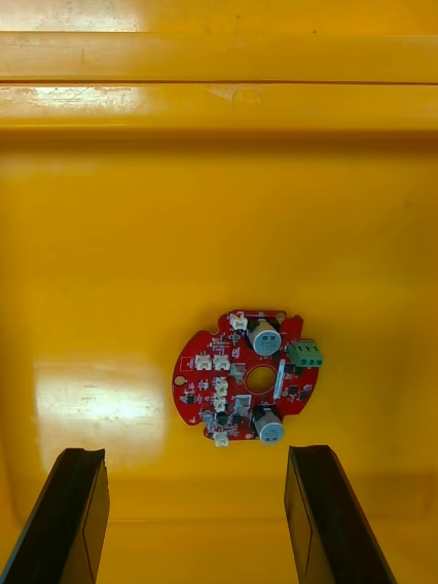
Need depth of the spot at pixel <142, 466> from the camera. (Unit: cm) Approx. 28.1 cm
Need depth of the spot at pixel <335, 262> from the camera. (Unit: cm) Approx. 23.3 cm
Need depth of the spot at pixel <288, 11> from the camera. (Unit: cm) Approx. 18.5 cm
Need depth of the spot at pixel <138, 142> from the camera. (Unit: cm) Approx. 20.1 cm
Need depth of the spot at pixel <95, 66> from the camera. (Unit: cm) Approx. 13.4 cm
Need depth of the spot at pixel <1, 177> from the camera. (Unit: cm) Approx. 20.4 cm
